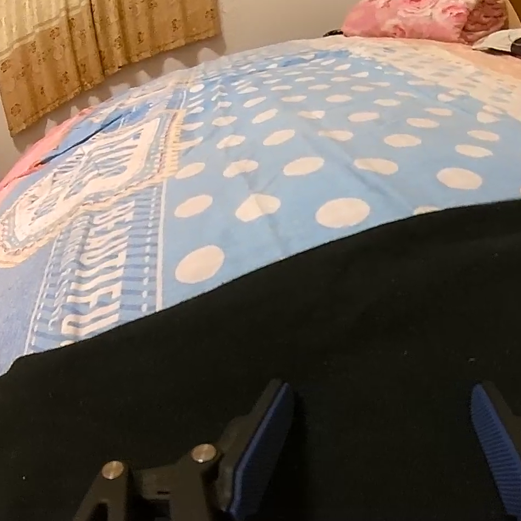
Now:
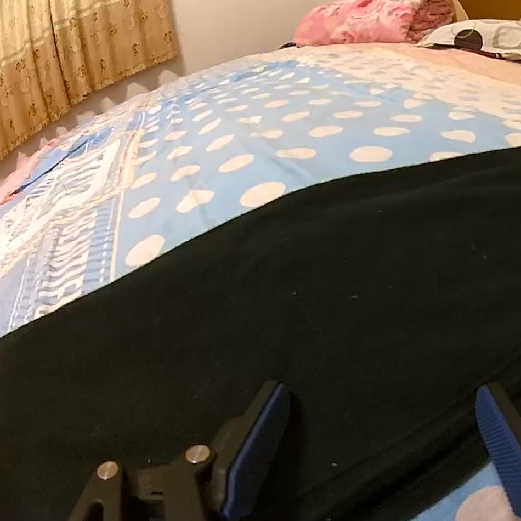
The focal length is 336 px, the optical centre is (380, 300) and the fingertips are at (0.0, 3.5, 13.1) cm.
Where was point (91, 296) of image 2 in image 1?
[139, 325]
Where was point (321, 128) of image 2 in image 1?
[396, 136]
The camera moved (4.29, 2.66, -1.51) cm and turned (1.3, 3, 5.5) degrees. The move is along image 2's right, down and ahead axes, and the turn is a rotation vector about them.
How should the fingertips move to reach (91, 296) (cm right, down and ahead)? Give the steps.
Match in image 1: (139, 325)
Lens distortion: too large to triangulate
Depth ≈ 12.9 cm
Right of the camera ≈ -15.3 cm
Down from the camera ≈ -0.2 cm
From the fingertips = (right, down, depth) - fingertips = (-15.3, -0.2, 12.9) - (0.0, 3.5, 13.1) = (-15.3, -3.7, -0.2) cm
If I closed now, would that point be between the fingertips? no
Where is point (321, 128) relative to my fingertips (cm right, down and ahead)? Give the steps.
Match in image 1: (396, 136)
Lens distortion: too large to triangulate
Depth ≈ 28.6 cm
Right of the camera ≈ -5.6 cm
Down from the camera ≈ -16.4 cm
From the fingertips = (right, down, depth) - fingertips = (-5.6, -16.4, 28.6) - (0.0, 3.5, 13.1) = (-5.6, -19.9, 15.5) cm
If I closed now, would that point be between the fingertips? no
